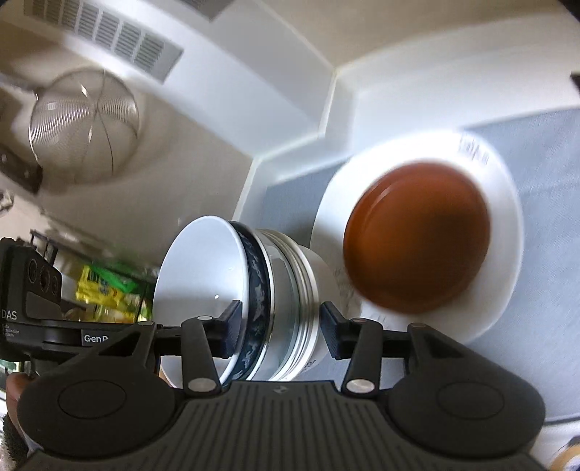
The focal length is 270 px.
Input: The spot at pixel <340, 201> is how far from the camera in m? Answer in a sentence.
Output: Along the camera's viewing axis, the spot at pixel <340, 201> is 0.294 m out.
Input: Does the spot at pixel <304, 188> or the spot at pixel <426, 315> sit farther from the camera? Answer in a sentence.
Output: Looking at the spot at pixel <304, 188> and the spot at pixel <426, 315>, the one further back is the spot at pixel <304, 188>.
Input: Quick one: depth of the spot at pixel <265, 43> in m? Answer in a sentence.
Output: Seen from the camera, the spot at pixel <265, 43> lies at a depth of 0.288 m.
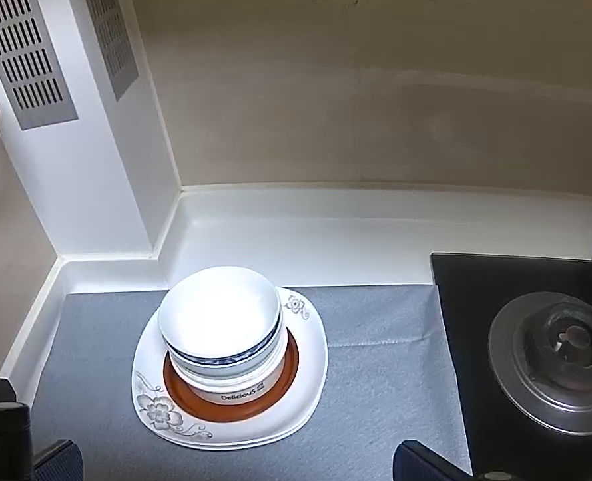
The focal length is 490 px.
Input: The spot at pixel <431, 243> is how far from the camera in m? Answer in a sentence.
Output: Along the camera's viewing axis, the spot at pixel <431, 243> is 0.681 m out.
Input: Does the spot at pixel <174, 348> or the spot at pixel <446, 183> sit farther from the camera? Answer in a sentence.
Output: Looking at the spot at pixel <174, 348> and the spot at pixel <446, 183>, the one further back is the spot at pixel <446, 183>.
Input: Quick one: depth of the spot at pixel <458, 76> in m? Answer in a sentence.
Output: Seen from the camera, the spot at pixel <458, 76> lies at a depth of 0.587 m.
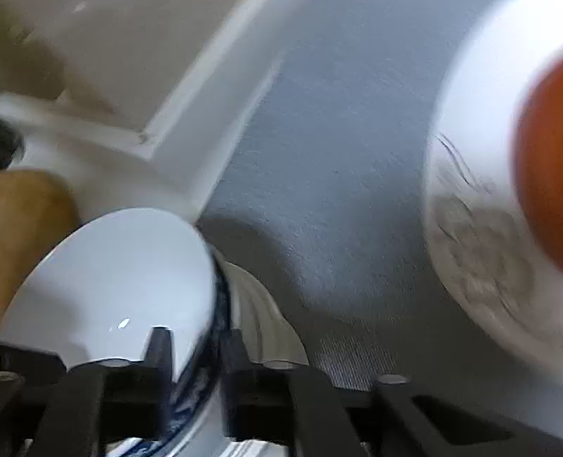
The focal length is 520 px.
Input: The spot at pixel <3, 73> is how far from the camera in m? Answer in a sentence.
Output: Along the camera's viewing axis, the spot at pixel <3, 73> is 0.407 m out.
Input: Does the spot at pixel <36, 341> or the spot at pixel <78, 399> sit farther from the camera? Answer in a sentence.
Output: Looking at the spot at pixel <36, 341> and the spot at pixel <78, 399>, the one further back is the spot at pixel <36, 341>.
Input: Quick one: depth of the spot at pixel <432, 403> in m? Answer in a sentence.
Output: Seen from the camera, the spot at pixel <432, 403> lies at a depth of 0.084 m.
